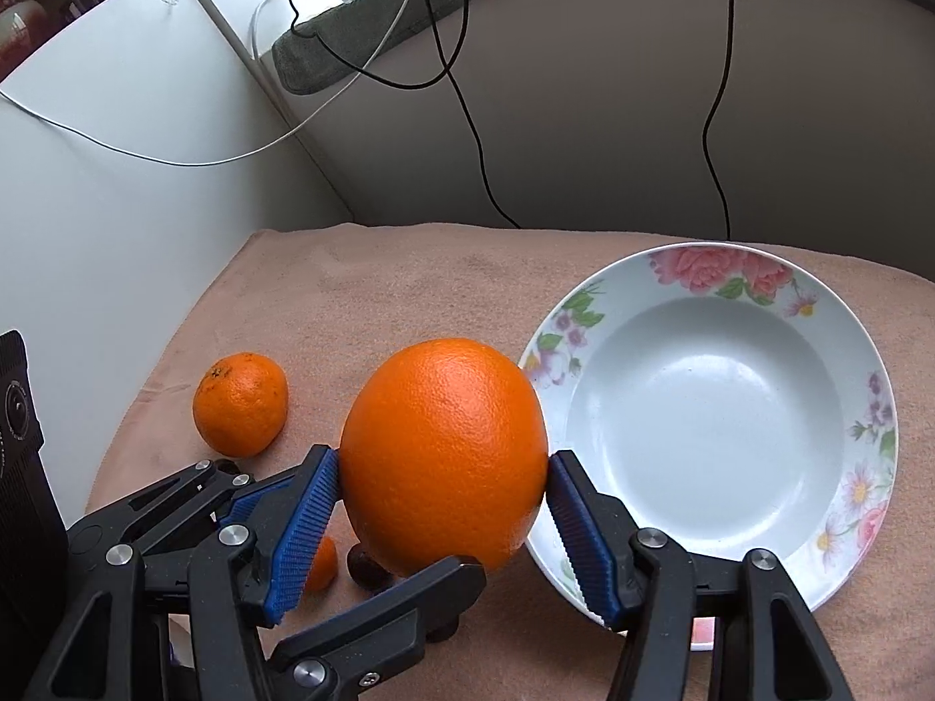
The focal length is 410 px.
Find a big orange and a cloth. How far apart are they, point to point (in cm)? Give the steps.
Big orange: at (444, 456), depth: about 9.7 cm
Cloth: at (383, 276), depth: about 30.4 cm
Offset across the image: about 9.2 cm
Depth offset = 30.4 - 9.7 = 20.7 cm
Straight-line distance = sqrt(offset across the image^2 + depth offset^2) = sqrt(9.2^2 + 20.7^2) = 22.7 cm
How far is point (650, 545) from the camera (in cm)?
6.9
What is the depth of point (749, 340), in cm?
15.5
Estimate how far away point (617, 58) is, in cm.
24.1
